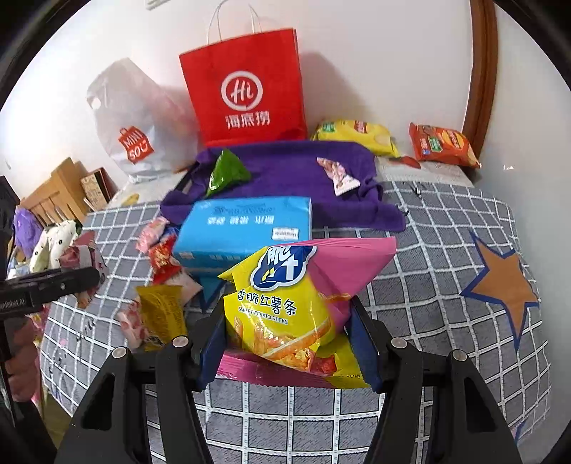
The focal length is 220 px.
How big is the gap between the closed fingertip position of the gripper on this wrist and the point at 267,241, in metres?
0.10

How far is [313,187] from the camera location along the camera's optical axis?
0.35m

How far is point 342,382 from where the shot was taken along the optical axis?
0.299ft

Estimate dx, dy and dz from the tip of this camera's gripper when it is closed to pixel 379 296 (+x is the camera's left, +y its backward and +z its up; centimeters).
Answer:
(-9.7, -9.2, -2.1)

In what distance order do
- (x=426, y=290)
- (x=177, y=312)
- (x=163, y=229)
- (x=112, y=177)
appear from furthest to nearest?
(x=112, y=177), (x=163, y=229), (x=426, y=290), (x=177, y=312)

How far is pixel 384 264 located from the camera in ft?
0.31

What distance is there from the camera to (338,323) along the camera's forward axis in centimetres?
9.2

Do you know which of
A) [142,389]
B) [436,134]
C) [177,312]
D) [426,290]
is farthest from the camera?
[436,134]

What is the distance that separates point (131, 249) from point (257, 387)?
30.0 centimetres

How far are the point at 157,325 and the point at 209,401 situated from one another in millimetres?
90

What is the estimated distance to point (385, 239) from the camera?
99 mm

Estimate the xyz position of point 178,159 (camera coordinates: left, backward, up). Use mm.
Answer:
(257, -436, 193)

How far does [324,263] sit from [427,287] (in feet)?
0.65

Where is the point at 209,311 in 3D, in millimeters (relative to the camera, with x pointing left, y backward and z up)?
(91, -231, -77)

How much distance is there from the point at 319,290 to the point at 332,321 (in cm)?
1.5

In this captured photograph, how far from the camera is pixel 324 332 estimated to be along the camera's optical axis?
82 mm

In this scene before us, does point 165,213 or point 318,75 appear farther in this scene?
point 318,75

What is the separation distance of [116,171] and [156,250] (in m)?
0.68

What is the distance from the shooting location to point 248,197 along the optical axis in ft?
1.14

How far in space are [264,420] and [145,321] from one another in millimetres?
146

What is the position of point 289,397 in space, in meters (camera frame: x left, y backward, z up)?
(0.000, -0.162, -0.138)

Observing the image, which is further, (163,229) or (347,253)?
(163,229)

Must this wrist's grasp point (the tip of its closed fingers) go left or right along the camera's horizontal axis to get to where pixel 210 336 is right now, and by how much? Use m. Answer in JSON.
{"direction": "left", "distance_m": 0.033}

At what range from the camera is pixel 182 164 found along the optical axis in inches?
17.78

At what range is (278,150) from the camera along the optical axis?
41.5cm

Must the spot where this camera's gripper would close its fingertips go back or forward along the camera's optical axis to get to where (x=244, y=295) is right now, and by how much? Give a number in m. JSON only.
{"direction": "back", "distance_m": 0.039}

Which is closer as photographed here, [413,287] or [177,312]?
[177,312]
